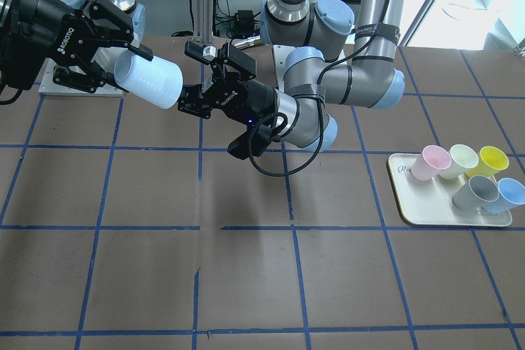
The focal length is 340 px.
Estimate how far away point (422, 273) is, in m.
0.824
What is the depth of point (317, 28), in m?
0.943
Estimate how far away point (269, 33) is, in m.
0.961
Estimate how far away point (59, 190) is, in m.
0.886
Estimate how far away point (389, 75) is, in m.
0.625
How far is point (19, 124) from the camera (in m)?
0.987
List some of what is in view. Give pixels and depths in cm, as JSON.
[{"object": "cream white plastic cup", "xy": [463, 158], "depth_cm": 93.1}, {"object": "silver aluminium frame post", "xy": [203, 17], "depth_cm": 110.9}, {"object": "cream plastic tray", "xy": [429, 201], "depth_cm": 91.4}, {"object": "yellow plastic cup", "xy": [491, 160], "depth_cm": 93.2}, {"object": "pink plastic cup", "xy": [432, 160], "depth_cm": 93.5}, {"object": "grey plastic cup", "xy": [474, 194], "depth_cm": 85.8}]
